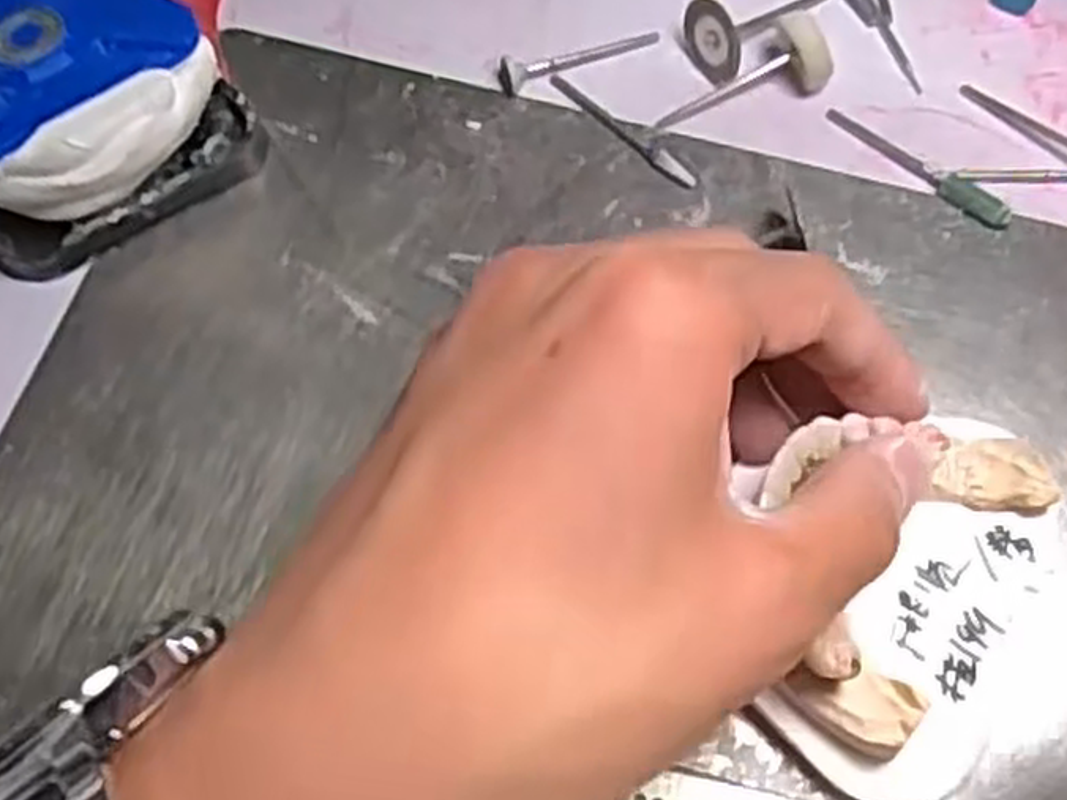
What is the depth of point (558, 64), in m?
0.30
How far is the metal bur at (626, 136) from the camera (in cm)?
29.5
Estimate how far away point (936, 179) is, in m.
0.29
